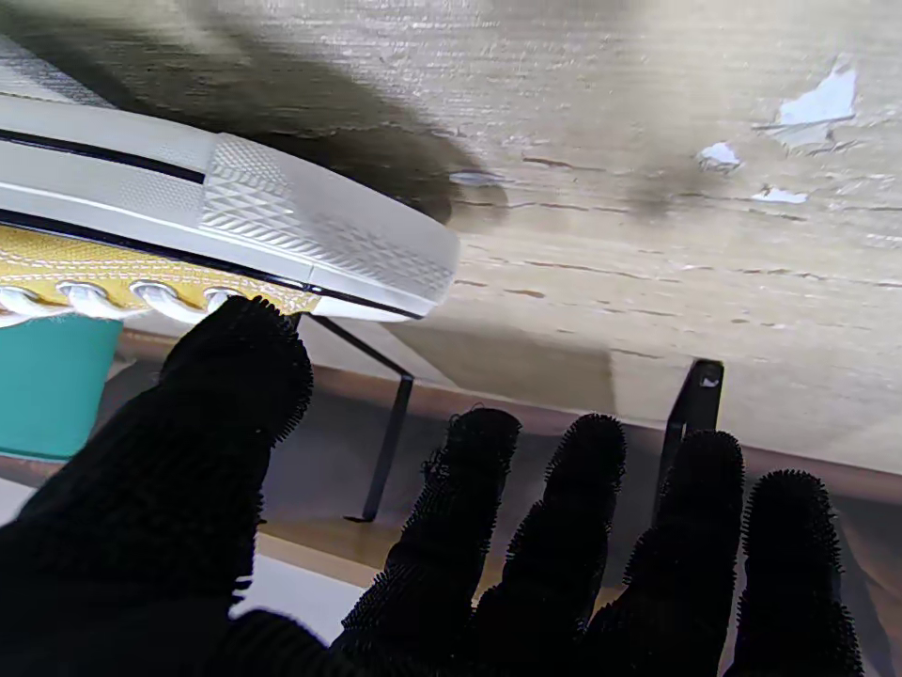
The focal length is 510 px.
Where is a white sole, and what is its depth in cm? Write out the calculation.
Location: (115, 177)
Edges: (161, 254), (194, 128)
Size in pixels = √((194 − 161)² + (254 − 128)²) = 130 px
Actual size ≈ 3.2 cm
Depth = focal length × actual size ÷ size in pixels = 510 × 3.2 ÷ 130 = 12.6 cm
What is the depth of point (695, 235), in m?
0.16
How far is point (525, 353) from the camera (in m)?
0.36
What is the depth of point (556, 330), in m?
0.29
